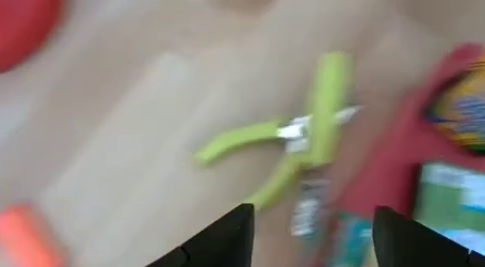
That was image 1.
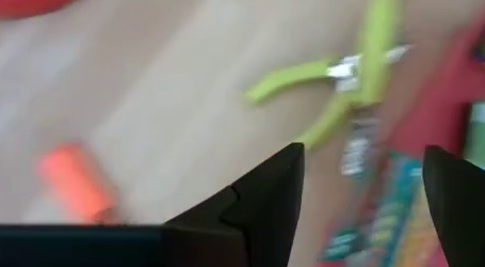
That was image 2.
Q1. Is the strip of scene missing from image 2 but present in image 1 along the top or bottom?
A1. top

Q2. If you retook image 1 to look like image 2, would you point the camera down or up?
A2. down

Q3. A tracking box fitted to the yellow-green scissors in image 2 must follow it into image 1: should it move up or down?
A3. down

